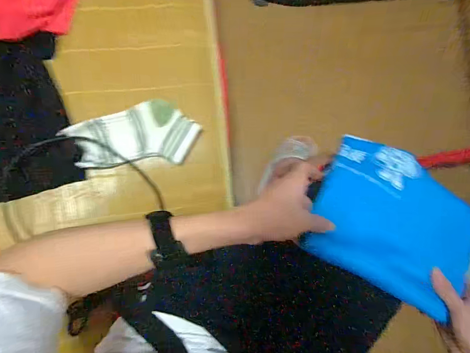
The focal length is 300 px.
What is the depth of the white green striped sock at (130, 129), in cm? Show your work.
Edge pixels: (59, 134), (200, 125)
True span ≈ 22.7 cm
Span in the image = √((200 - 59)² + (134 - 125)²) = 141 px
Depth = focal length · true span / span in the image = 300 · 22.7 / 141 = 48.3 cm
